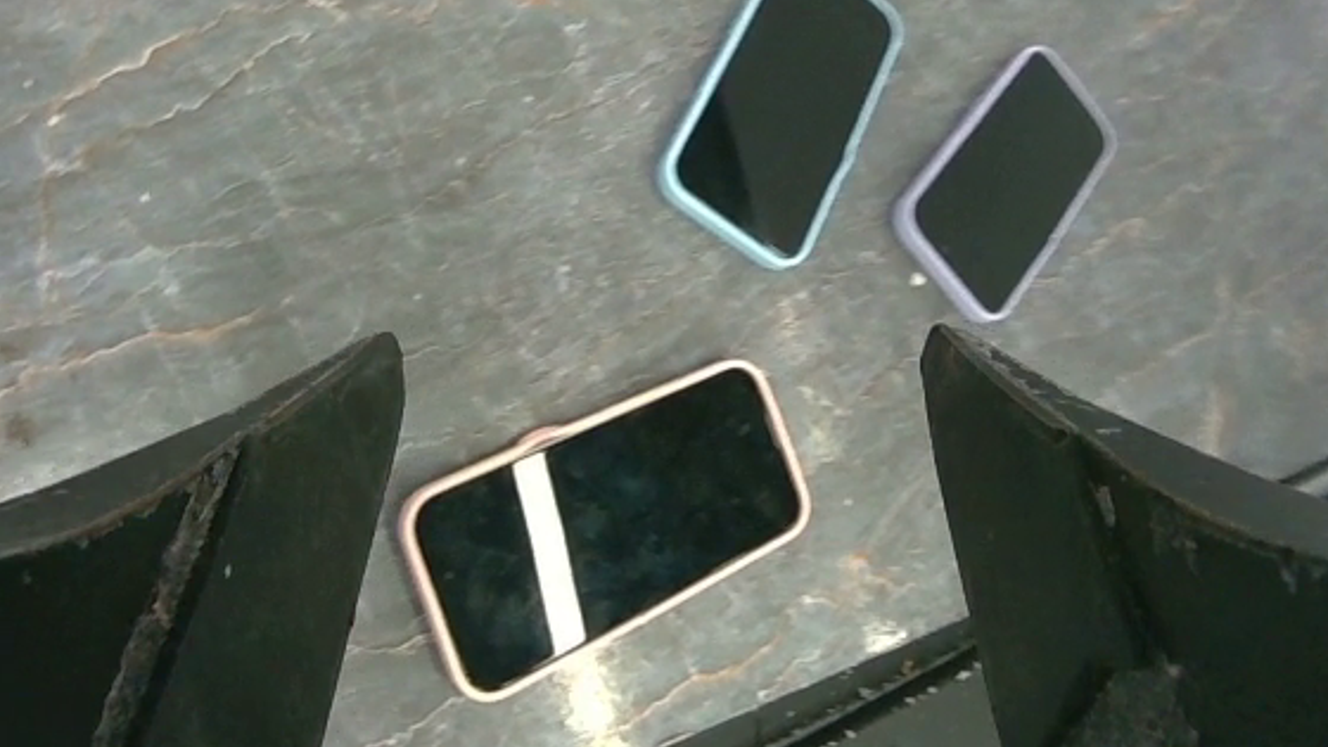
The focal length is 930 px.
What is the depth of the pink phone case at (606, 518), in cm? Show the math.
True size ≈ 15.1 cm
Opposite edges: (425, 612), (784, 428)
Apparent size = √((784 - 425)² + (612 - 428)²) = 403 px
Distance from the camera = focal length · true size / apparent size = 930 · 15.1 / 403 = 34.8 cm
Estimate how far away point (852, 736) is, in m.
0.37
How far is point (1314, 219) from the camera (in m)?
0.58
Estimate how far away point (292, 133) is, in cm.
33.3
